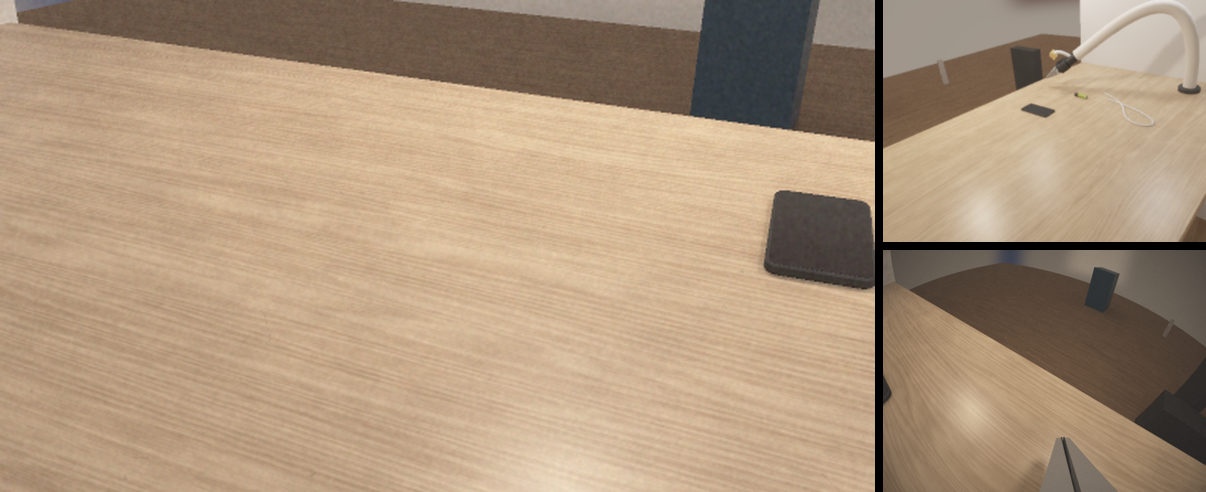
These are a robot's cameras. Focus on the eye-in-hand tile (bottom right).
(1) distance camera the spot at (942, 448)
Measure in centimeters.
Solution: 12.8
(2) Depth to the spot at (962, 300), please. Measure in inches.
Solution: 86.0
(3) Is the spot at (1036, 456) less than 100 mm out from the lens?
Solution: nope
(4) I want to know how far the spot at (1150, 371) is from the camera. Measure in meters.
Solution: 1.540
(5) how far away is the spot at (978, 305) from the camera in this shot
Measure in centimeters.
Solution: 207.7
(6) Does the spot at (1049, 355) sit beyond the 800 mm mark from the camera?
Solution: yep
